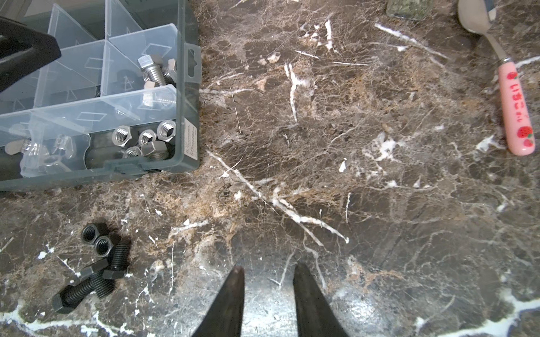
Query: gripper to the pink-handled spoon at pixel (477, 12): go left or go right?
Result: right
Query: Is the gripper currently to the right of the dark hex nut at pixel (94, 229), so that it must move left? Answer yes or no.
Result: yes
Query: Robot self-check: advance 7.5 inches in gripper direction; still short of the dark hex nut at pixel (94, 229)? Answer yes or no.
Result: no
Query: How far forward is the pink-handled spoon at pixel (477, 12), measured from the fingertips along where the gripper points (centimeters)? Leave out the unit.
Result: 18.5
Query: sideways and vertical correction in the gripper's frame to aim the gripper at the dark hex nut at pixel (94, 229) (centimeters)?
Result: 19.2 left, 6.5 down
